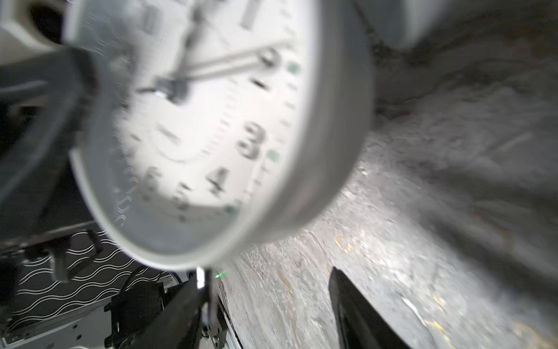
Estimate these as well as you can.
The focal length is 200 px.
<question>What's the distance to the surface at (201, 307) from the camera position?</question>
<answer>0.089 meters</answer>
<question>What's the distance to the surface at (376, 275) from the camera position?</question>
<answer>0.129 meters</answer>
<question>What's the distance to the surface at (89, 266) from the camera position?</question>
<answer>0.542 meters</answer>
